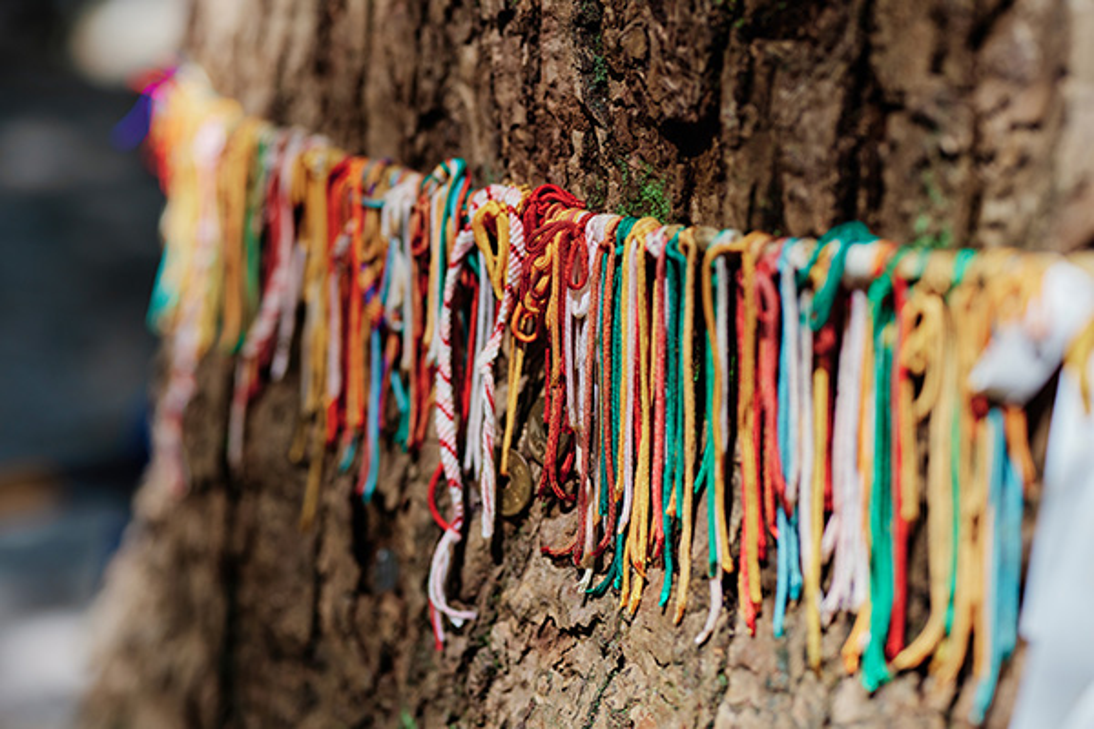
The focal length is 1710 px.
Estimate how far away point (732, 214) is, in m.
0.57
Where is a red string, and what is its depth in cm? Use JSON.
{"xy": [896, 489], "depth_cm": 51.9}
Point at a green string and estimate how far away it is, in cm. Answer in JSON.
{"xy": [881, 482], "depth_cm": 52.7}
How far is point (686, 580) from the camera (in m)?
0.59
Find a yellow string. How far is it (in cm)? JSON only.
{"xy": [646, 418], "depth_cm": 58.4}
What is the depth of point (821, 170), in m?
0.54
